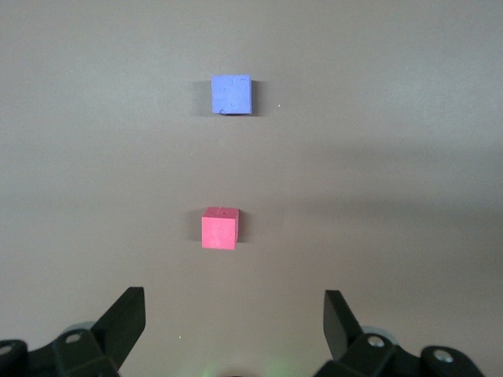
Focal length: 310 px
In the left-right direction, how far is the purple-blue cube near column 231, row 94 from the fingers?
left 2.6 cm

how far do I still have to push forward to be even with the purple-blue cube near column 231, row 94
approximately 33.9 cm

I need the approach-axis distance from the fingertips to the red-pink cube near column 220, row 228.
approximately 37.5 cm

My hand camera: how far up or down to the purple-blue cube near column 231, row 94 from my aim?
up 18.8 cm

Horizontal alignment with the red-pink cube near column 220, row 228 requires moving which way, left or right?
left

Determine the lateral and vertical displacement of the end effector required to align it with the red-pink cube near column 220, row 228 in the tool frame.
left 5.0 cm / down 3.5 cm

